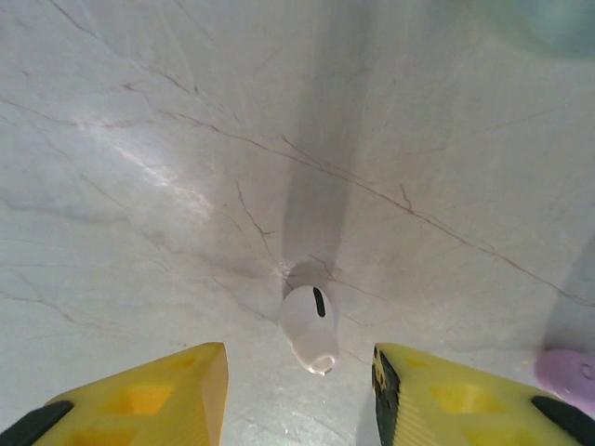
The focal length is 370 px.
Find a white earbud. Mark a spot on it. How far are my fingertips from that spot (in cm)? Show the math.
Where the fingertips would meet: pixel (299, 362), depth ≈ 9.3 cm
White earbud: pixel (307, 318), depth ≈ 9.9 cm
Ahead = object depth − fingertip depth = 9.9 − 9.3 = 0.6 cm
Right of the fingertips ≈ 0.2 cm
Down from the fingertips ≈ -1.0 cm
Distance = √(ahead² + right² + down²) = √(0.6² + 0.2² + (-1.0)²) = 1.2 cm
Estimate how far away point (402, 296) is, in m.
0.106
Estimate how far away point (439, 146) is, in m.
0.087
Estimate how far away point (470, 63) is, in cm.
7.9
